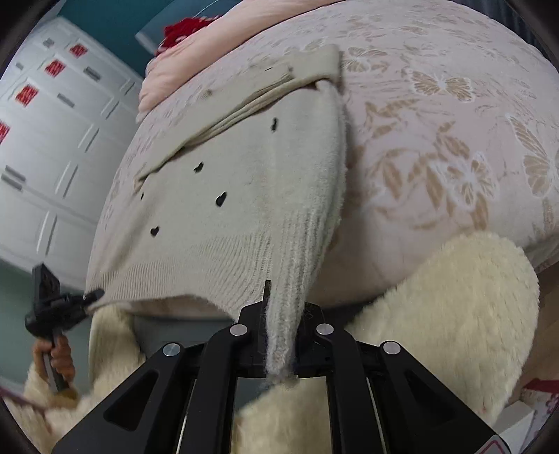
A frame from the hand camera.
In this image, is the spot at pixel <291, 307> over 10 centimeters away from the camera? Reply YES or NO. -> NO.
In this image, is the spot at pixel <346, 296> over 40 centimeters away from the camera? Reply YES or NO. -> NO.
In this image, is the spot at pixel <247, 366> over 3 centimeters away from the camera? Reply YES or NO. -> YES.
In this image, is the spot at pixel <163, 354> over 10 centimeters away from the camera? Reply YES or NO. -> NO.
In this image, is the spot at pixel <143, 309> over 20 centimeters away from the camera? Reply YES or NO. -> YES.
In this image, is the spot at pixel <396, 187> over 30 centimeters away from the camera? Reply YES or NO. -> NO.
